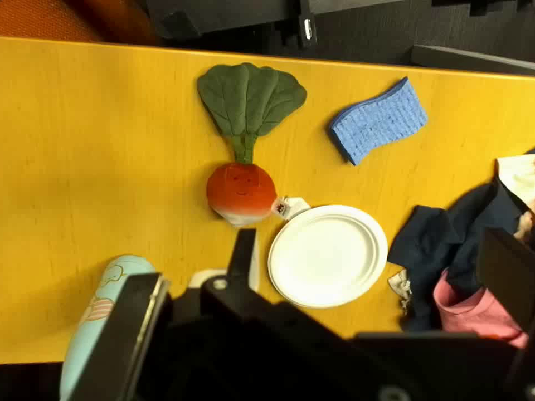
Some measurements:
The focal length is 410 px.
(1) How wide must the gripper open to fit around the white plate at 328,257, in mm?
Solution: 177 millimetres or so.
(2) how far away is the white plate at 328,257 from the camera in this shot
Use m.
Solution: 0.598 metres, roughly.
